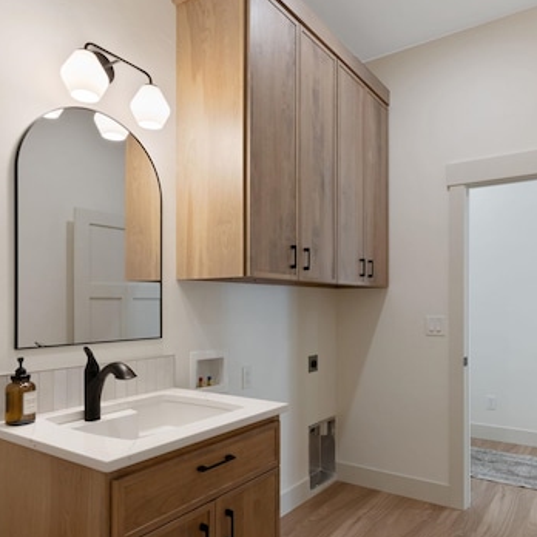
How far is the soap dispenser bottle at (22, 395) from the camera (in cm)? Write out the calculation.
Edge pixels: (20, 357), (20, 425)
Actual size: about 21.1 cm
Size in pixels = 425 - 357 = 68 px
Focal length: about 450 px
Depth = focal length * actual size / size in pixels = 450 * 21.1 / 68 = 139.6 cm
